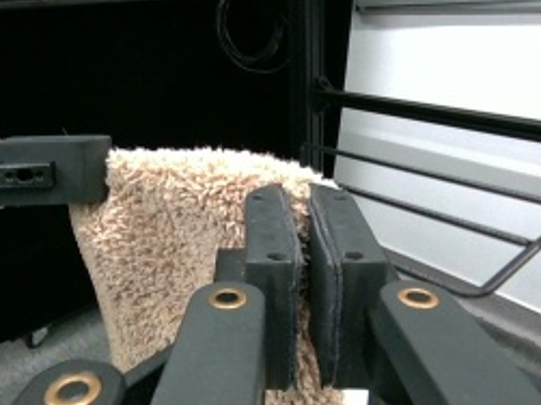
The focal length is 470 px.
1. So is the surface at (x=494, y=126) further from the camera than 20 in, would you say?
Yes.
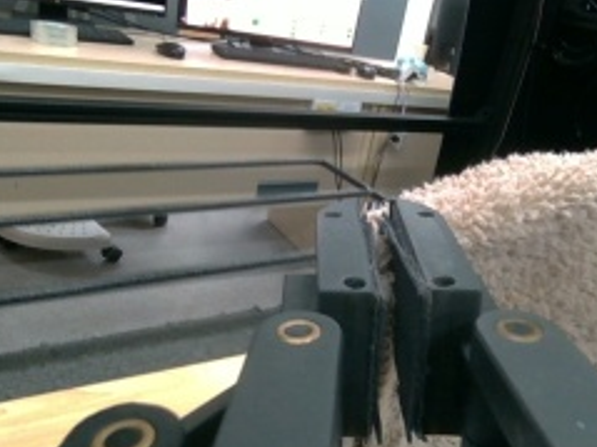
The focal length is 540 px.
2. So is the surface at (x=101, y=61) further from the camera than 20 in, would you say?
Yes.
